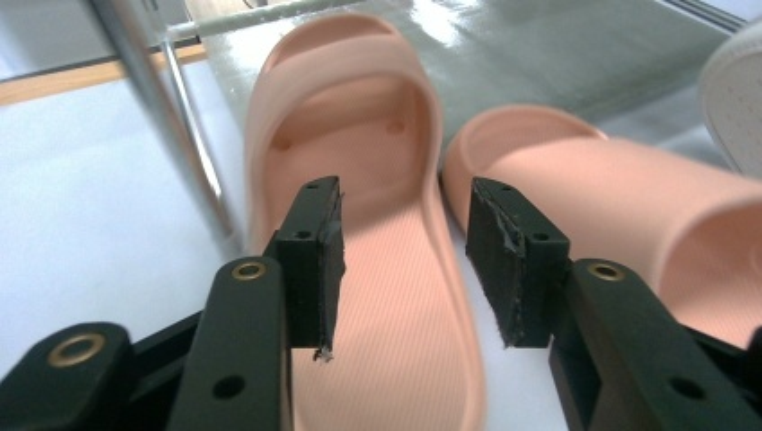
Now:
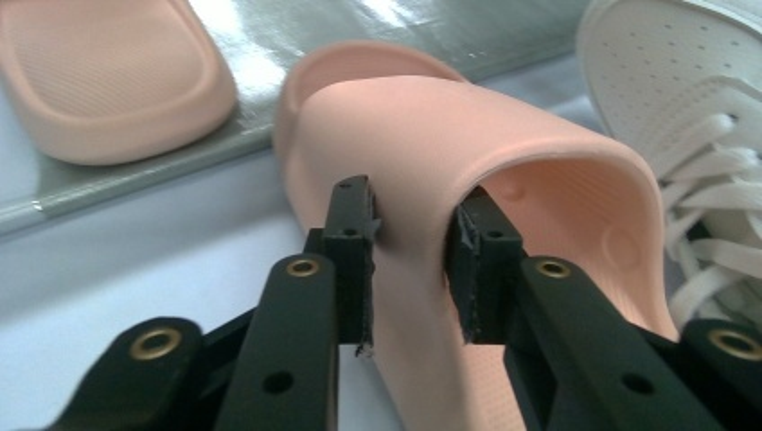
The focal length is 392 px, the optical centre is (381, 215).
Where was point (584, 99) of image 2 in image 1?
[702, 132]
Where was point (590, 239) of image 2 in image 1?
[737, 258]
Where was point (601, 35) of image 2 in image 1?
[725, 82]
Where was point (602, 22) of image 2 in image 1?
[727, 72]
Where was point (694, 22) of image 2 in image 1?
out of view
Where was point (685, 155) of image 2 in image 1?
out of view
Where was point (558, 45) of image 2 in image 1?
[664, 83]
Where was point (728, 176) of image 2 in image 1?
out of view
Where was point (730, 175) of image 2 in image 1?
out of view
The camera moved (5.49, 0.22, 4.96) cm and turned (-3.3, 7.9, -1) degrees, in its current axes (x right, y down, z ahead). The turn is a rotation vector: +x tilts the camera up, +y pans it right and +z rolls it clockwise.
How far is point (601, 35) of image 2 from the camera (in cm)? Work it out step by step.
Same point in image 1: (725, 82)
Lens distortion: small
Corrected for the turn = (725, 82) rotated by (3.3, -7.9, 1) degrees = (647, 76)
Parallax in x = 647 − 601 = 46 px
Pixels from centre = 647 − 381 = 266 px
Depth = (focal length × move right − pixels from centre × move ahead) ÷ parallax = (392 × 5.49 − 266 × 4.96) ÷ 46 = (2152.08 − 1319.36) ÷ 46 = 832.72 ÷ 46 = 18.1 cm
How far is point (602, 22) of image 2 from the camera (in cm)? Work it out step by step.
Same point in image 1: (727, 72)
Lens distortion: small
Corrected for the turn = (727, 72) rotated by (3.3, -7.9, 1) degrees = (649, 67)
Parallax in x = 649 − 602 = 47 px
Pixels from centre = 649 − 381 = 268 px
Depth = (focal length × move right − pixels from centre × move ahead) ÷ parallax = (392 × 5.49 − 268 × 4.96) ÷ 47 = (2152.08 − 1329.28) ÷ 47 = 822.8 ÷ 47 = 17.5 cm
